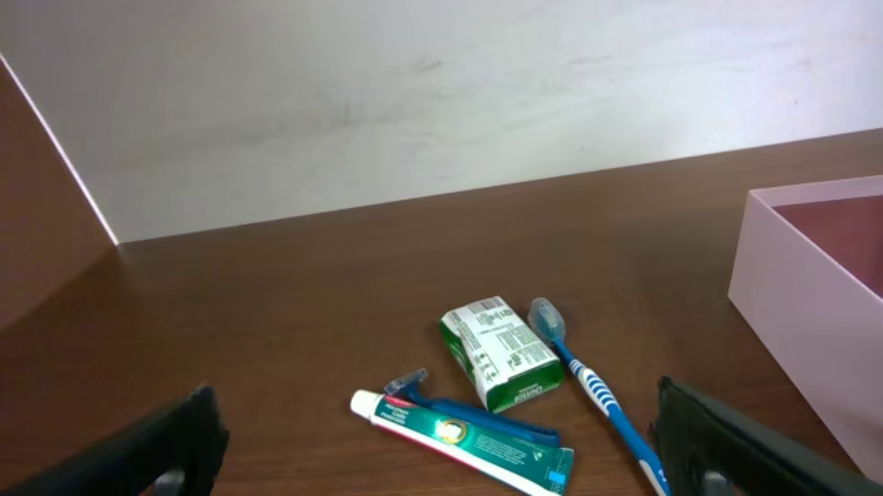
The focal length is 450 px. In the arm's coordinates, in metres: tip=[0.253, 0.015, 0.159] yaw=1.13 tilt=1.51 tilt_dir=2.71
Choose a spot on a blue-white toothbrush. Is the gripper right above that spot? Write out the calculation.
Blue-white toothbrush: pixel (547, 323)
Spot straight below the gripper: below the picture
Error right in the picture ~ 0.053 m
Error up in the picture ~ 0.201 m
Picture right, in the arm's axes = (cos(yaw), sin(yaw)) = (cos(1.13), sin(1.13)) = (0.427, 0.904)
Picture up, in the arm's axes = (-sin(yaw), cos(yaw)) = (-0.904, 0.427)
Move = error right * picture right + error up * picture up = 0.053 * (0.427, 0.904) + 0.201 * (-0.904, 0.427) = (-0.159, 0.134) m
Target = tip + move = (0.253, 0.015) + (-0.159, 0.134) = (0.094, 0.149) m
Distance to move = sqrt((-0.159)**2 + 0.134**2) = 0.208 m
Lined up (within 0.02 m)? 0.208 >= 0.02, so no
